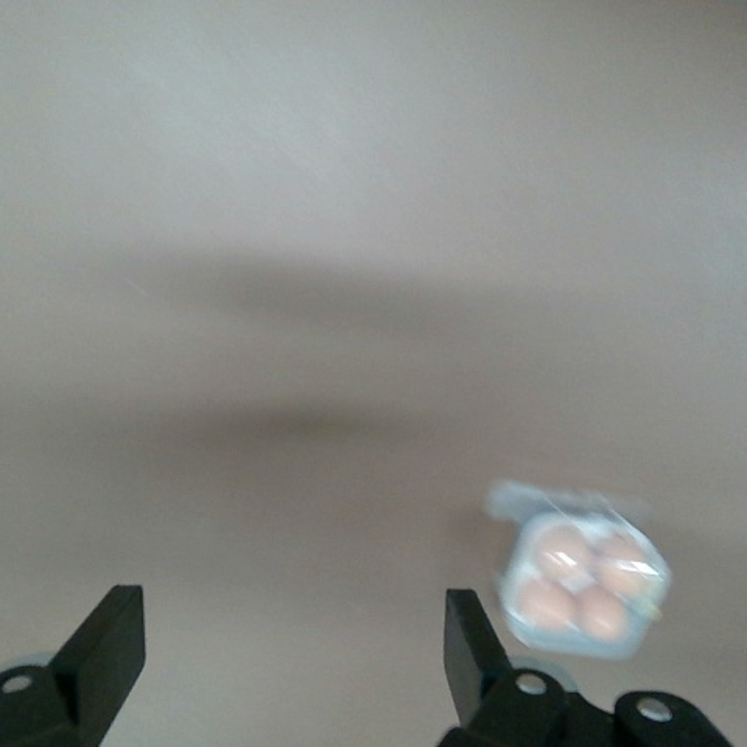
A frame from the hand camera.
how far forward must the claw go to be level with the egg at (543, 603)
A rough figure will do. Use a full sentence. Counting only the direction the gripper points, the egg at (543, 603) is ahead of the jaw tips by 29 centimeters.
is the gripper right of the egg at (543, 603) No.
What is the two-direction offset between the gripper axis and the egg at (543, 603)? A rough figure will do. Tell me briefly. Move the gripper 17 centimeters right and 13 centimeters down.
